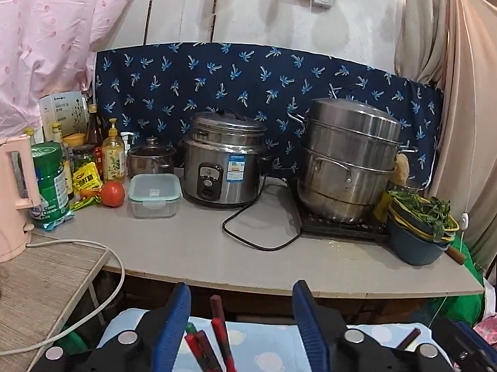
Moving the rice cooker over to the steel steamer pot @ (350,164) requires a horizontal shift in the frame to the right.
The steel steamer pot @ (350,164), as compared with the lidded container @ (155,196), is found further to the right in the image.
